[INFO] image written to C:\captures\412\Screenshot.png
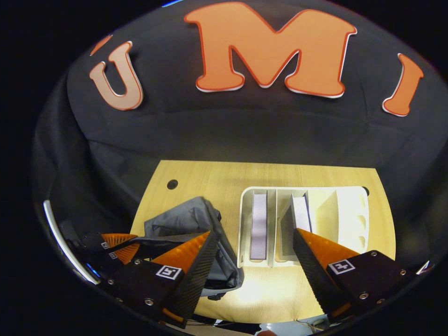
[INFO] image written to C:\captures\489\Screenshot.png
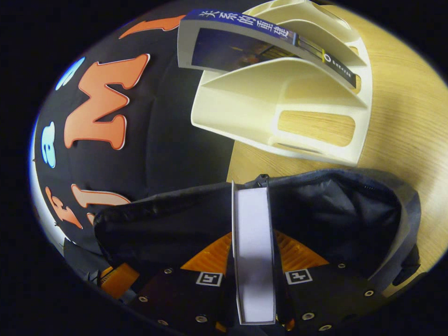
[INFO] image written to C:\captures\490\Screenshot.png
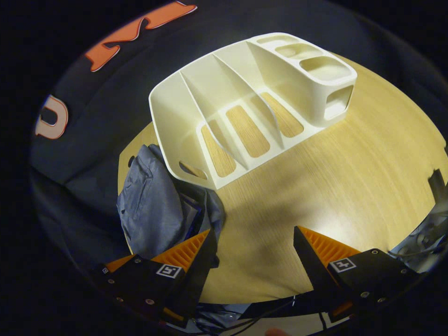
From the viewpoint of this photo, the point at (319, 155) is 0.229 metres away.
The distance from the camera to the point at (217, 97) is 0.338 metres.
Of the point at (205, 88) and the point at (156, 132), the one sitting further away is the point at (205, 88).
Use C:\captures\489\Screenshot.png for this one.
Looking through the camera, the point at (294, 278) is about 0.052 metres away.
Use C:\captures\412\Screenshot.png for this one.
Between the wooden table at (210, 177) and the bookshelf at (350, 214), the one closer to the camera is the bookshelf.
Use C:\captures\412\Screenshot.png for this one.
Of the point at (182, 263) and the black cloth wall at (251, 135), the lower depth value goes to the point at (182, 263).
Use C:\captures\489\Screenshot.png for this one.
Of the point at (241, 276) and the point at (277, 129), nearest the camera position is the point at (241, 276).
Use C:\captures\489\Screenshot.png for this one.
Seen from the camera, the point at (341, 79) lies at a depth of 0.112 metres.
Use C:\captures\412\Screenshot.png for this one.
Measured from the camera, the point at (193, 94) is 0.352 metres away.
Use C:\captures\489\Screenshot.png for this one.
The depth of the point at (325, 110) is 0.175 metres.
